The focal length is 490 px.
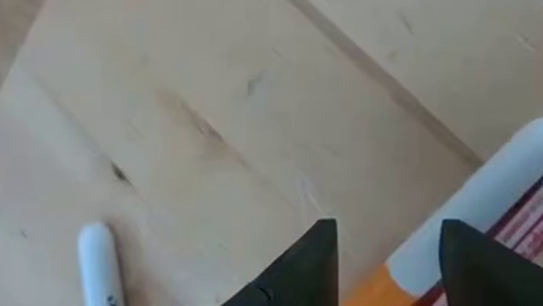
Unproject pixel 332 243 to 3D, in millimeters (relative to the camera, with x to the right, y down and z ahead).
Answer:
(12, 17, 92)

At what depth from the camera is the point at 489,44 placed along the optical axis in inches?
4.08

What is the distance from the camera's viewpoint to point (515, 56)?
4.00 inches

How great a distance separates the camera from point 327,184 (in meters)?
0.127

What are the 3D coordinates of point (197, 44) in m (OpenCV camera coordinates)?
(-0.019, -0.029, 0.136)

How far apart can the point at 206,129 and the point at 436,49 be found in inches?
2.59

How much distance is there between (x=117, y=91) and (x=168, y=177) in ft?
0.096

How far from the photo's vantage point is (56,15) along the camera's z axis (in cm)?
15.4

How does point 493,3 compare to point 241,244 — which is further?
point 241,244

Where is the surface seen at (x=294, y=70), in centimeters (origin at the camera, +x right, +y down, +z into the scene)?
(0.6, -2.1, 12.5)

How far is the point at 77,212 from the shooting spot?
0.167 m

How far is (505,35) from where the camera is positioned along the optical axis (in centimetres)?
10.2

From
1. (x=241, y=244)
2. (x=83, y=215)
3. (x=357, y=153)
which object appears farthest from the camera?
(x=83, y=215)

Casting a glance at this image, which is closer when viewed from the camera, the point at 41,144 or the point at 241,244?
the point at 241,244

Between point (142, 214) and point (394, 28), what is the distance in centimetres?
9.3

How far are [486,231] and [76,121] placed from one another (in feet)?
0.404

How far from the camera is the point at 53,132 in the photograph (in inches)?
6.47

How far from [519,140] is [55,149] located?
0.451ft

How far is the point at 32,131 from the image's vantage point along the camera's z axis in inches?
6.61

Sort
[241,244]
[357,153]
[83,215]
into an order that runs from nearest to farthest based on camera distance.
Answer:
[357,153] < [241,244] < [83,215]

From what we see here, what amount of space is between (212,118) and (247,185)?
21mm

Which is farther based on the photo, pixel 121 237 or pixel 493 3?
pixel 121 237

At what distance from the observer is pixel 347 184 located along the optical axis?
12.5 centimetres
